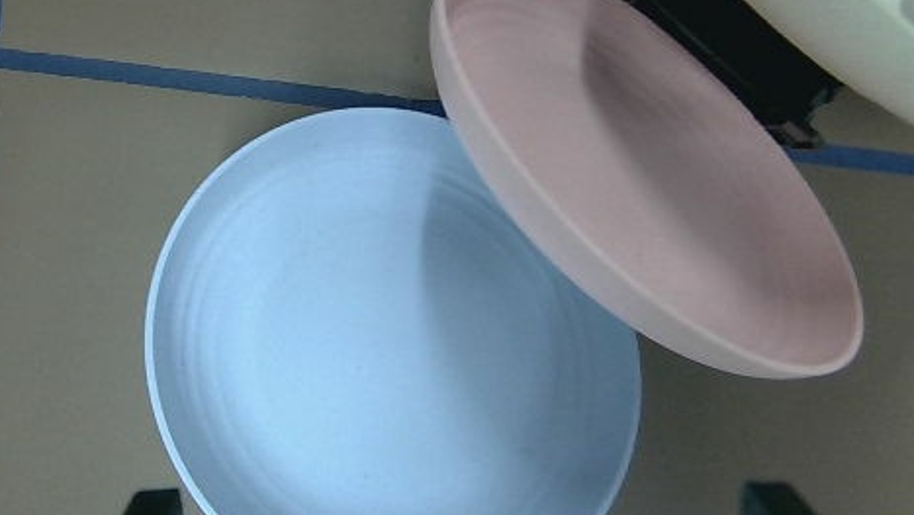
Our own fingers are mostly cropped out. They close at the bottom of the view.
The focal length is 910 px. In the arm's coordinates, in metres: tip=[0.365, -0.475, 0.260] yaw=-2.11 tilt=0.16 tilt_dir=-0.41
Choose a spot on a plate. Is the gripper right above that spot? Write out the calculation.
Plate: at (394, 404)
Spot straight below the gripper: (431, 338)
Gap right in the image ≈ -0.017 m
Gap up in the image ≈ -0.026 m
Image right, in the arm's axes = (cos(yaw), sin(yaw)) = (cos(-2.11), sin(-2.11)) = (-0.513, -0.858)
Image up, in the arm's axes = (-sin(yaw), cos(yaw)) = (0.858, -0.513)
Move = gap right × image right + gap up × image up = -0.017 × (-0.513, -0.858) + (-0.026) × (0.858, -0.513) = (-0.014, 0.028) m
New position = tip + move = (0.365, -0.475) + (-0.014, 0.028) = (0.351, -0.447) m
Distance to move = √((-0.014)² + 0.028²) = 0.031 m
Lined up (within 0.02 m)? 0.031 ≥ 0.02, so no
